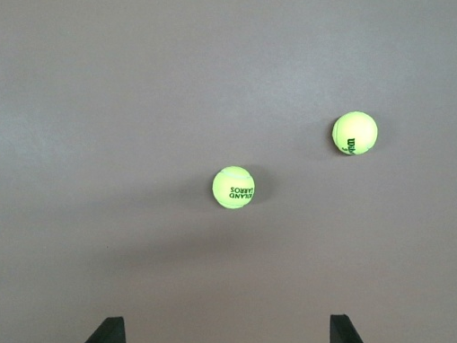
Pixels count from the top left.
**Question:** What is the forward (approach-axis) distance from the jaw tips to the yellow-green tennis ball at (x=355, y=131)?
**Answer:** around 37.4 centimeters

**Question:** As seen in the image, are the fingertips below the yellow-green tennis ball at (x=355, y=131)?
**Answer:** yes

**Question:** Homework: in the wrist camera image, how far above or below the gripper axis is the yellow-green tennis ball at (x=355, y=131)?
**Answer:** up by 11.4 centimeters

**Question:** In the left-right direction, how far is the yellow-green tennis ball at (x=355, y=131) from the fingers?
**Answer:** right by 17.2 centimeters

